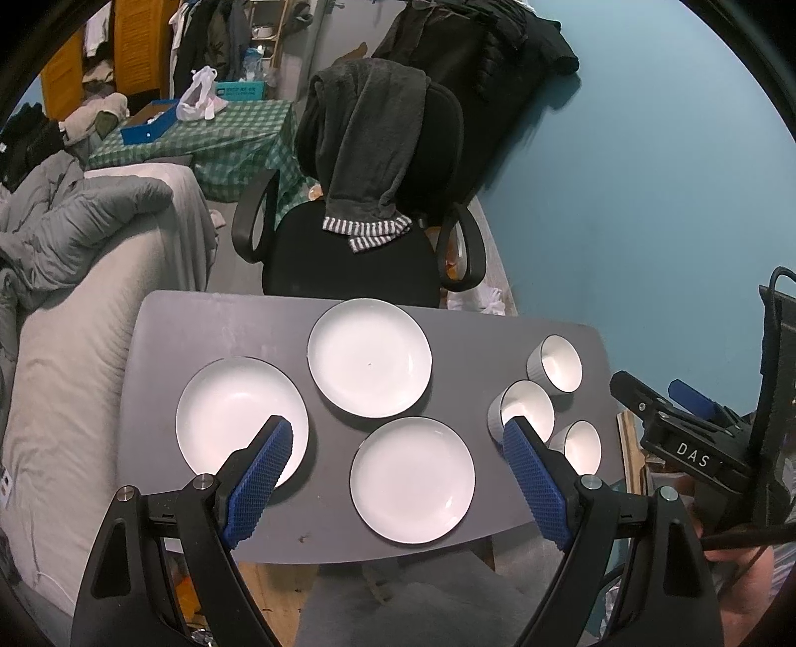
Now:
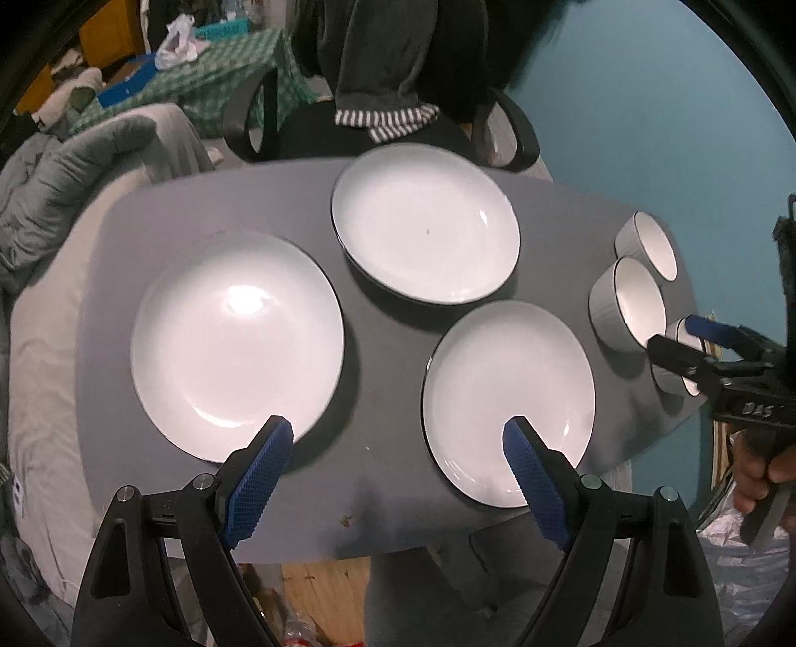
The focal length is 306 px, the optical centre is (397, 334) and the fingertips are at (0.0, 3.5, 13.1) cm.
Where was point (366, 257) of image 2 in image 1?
[326, 383]
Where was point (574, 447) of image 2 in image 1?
[453, 516]
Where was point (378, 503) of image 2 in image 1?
[324, 531]
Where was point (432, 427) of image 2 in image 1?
[356, 491]
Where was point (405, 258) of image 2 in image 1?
[350, 384]
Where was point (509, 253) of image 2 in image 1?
[421, 382]
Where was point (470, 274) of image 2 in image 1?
[392, 397]
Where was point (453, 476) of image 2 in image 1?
[371, 521]
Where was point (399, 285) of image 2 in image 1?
[343, 404]
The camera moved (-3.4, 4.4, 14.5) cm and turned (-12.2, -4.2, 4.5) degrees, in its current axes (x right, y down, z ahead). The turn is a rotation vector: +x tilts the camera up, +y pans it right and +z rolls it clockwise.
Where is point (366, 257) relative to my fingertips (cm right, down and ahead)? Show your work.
Match in image 1: (326, 383)
Lens distortion: small
Without the rotation = (326, 383) rotated by (12.2, 4.2, -4.5) degrees = (351, 322)
Disparity in y = 322 - 257 = 65 px
Pixels from centre = 322 - 334 = -12 px
Depth = (focal length * move down - pixels from centre * move ahead) / disparity = (306 * 4.4 - (-12) * 14.5) / 65 = (1346.4 - (-174)) / 65 = 1520.4 / 65 = 23.4 cm
Right of the camera ≈ -2.4 cm
Down from the camera ≈ -6.1 cm
Offset = (right, down, depth) - fingertips = (-2.4, -6.1, 23.4) - (0.0, 3.5, 13.1) = (-2.4, -9.6, 10.3) cm
Would the fingertips close on that exact spot? no
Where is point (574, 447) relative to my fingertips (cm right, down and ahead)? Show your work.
Match in image 1: (453, 516)
Lens distortion: too large to triangulate
Estimated depth ≈ 21.3 cm
Right of the camera ≈ 15.0 cm
Down from the camera ≈ 9.5 cm
Offset = (right, down, depth) - fingertips = (15.0, 9.5, 21.3) - (0.0, 3.5, 13.1) = (15.0, 6.0, 8.2) cm
Would the fingertips close on that exact spot? no
